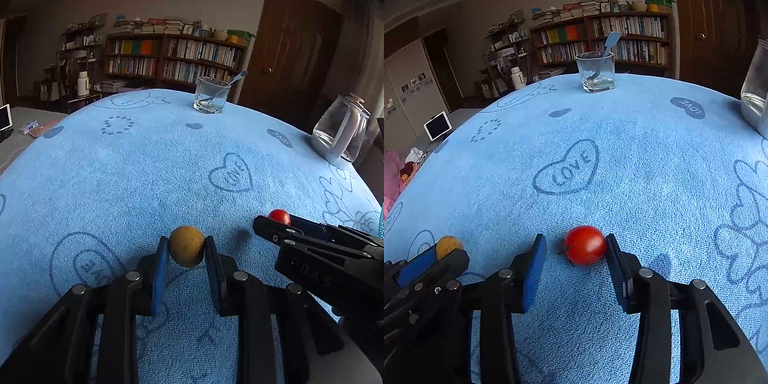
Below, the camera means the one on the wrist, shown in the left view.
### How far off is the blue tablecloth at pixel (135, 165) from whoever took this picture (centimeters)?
The blue tablecloth at pixel (135, 165) sits about 20.0 centimeters away.

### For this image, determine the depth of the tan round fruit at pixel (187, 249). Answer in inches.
4.3 inches or so.

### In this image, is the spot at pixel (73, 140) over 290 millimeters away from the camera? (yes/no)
no

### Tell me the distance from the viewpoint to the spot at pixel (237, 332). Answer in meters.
It's roughly 0.098 meters from the lens.

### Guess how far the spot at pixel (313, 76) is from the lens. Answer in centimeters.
I'd say 126.9 centimeters.

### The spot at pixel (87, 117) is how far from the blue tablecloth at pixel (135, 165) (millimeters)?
Just about 161 millimeters.

